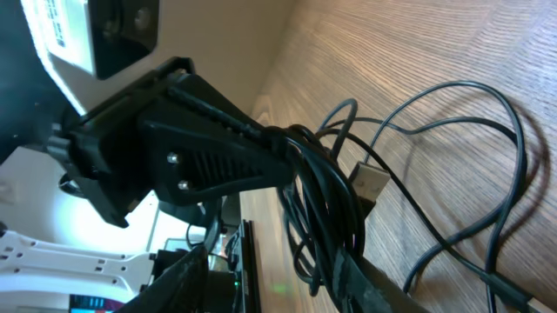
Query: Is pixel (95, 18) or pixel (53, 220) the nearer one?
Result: Pixel (95, 18).
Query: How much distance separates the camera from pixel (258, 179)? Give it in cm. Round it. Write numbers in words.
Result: Fifteen centimetres.
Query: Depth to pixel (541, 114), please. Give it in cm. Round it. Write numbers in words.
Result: Fifteen centimetres.
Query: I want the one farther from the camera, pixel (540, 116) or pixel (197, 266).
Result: Pixel (540, 116).
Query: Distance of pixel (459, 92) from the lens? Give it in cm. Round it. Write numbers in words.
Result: Twenty centimetres.
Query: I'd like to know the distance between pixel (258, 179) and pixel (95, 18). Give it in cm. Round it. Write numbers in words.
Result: Ten centimetres.
